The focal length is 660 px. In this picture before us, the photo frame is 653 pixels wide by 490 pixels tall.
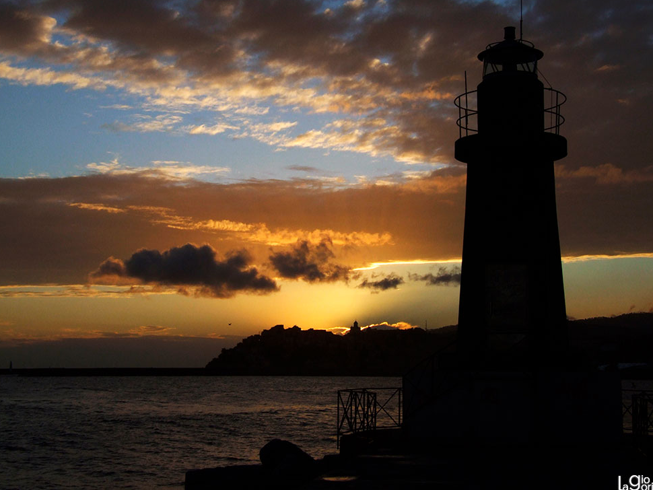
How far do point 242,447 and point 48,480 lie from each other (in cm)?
1208

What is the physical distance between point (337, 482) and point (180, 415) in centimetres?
5479

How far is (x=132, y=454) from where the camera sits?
3589cm

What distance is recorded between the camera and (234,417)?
59.9 metres

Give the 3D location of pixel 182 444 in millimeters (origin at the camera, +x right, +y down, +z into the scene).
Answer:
(-8569, 11903, 39580)

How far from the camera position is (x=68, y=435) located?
1821 inches

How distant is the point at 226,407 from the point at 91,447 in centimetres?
3678

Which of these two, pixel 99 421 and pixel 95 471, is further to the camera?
pixel 99 421

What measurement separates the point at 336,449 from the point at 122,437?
55.8 feet

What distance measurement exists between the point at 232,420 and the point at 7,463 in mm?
25301

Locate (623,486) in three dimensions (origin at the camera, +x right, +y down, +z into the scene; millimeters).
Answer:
(4935, 4016, 11047)

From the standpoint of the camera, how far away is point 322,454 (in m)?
33.4

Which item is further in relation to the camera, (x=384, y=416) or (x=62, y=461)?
(x=384, y=416)

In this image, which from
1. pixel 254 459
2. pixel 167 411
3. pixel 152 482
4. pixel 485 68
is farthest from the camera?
pixel 167 411

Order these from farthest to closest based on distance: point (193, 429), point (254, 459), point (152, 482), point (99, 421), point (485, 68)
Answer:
point (99, 421)
point (193, 429)
point (254, 459)
point (152, 482)
point (485, 68)

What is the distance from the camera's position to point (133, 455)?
117ft

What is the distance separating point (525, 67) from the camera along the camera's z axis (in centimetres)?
1762

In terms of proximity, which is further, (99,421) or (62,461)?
(99,421)

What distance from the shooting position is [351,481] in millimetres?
11196

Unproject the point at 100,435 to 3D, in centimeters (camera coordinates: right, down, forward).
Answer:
(-1588, 1338, 4668)

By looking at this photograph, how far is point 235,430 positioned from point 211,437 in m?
5.66

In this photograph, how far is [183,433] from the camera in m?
46.1

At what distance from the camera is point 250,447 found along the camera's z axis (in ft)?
125
